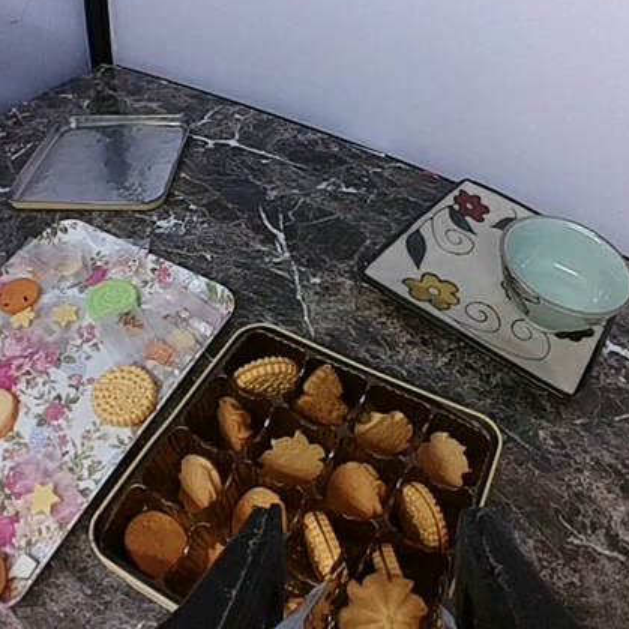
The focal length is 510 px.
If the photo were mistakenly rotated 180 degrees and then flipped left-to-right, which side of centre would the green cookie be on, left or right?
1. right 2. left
2

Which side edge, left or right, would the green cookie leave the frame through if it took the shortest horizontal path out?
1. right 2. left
2

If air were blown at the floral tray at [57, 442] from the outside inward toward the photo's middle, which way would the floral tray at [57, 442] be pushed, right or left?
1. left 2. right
2

